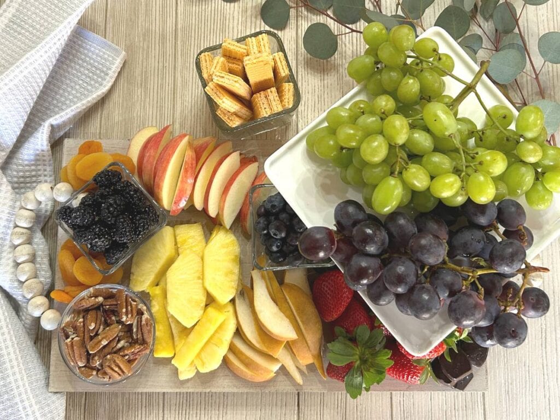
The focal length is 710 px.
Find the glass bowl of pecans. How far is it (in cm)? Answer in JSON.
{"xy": [106, 333], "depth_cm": 69.3}
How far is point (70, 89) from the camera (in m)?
0.780
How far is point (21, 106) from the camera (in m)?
0.734
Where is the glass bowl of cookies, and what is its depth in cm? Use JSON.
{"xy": [249, 84], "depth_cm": 73.1}
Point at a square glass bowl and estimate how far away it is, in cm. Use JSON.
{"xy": [133, 246], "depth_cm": 70.0}
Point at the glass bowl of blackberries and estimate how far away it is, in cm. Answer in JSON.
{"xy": [111, 217], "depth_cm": 67.9}
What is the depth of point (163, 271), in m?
0.736
